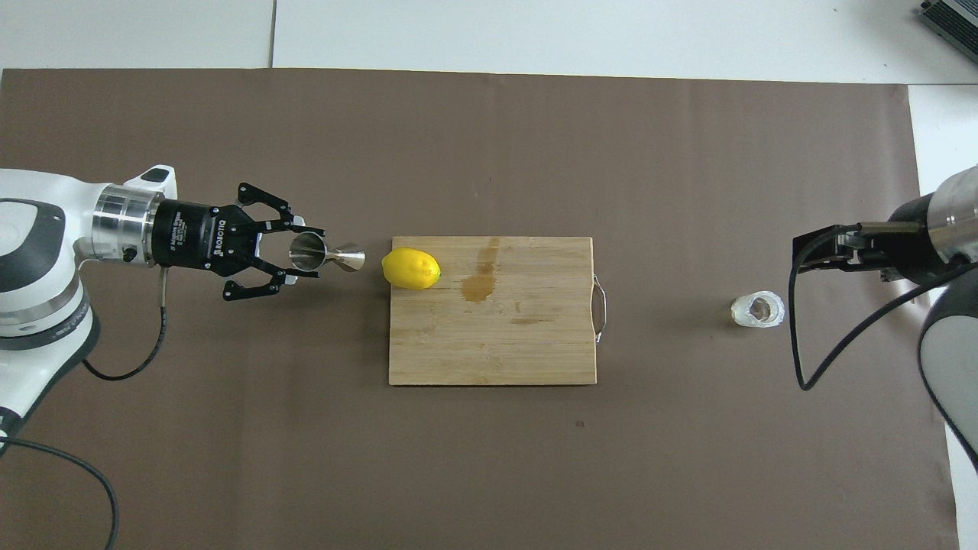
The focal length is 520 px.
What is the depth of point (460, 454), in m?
0.842
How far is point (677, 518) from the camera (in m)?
0.828
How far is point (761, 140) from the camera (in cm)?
92.4
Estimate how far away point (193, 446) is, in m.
0.825
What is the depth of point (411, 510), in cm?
82.5
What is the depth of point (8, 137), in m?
0.911
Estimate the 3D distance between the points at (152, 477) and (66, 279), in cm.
42.5
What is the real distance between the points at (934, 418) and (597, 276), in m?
0.595
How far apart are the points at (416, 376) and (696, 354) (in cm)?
45.9
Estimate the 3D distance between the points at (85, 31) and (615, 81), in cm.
95.6
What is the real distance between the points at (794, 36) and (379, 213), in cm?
81.8
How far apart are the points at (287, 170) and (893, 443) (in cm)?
110.3
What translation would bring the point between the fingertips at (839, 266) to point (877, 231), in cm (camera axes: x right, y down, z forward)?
-3.8, -2.8, -10.5
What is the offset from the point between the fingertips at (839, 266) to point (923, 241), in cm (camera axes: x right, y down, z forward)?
-4.1, -1.7, -15.6
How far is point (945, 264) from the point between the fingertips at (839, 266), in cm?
16.3
